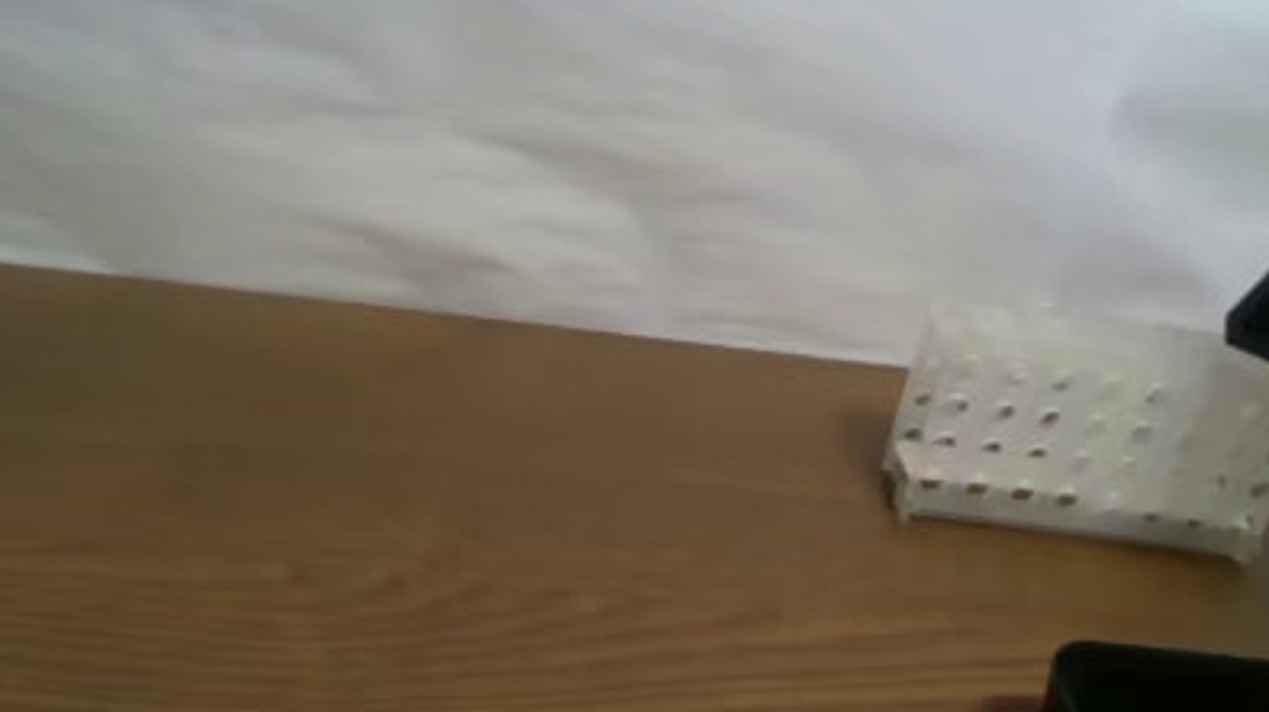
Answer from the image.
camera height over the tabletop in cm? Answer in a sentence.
The camera is at 25.3 cm.
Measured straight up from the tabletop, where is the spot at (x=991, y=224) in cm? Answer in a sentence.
Its height is 9.6 cm.
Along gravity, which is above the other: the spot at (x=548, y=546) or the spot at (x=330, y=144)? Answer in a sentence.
The spot at (x=330, y=144) is higher.
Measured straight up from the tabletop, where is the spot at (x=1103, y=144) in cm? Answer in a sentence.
Its height is 15.0 cm.
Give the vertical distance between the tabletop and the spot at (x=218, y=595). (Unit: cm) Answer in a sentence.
Its height is 0.0 cm.
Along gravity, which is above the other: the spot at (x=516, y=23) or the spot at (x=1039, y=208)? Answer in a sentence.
It's the spot at (x=516, y=23).
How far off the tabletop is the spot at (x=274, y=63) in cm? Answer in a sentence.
Its height is 13.1 cm.
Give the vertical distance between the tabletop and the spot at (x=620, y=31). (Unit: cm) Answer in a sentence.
It's 17.2 cm up.
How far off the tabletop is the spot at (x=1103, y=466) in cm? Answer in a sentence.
It's 4.0 cm up.
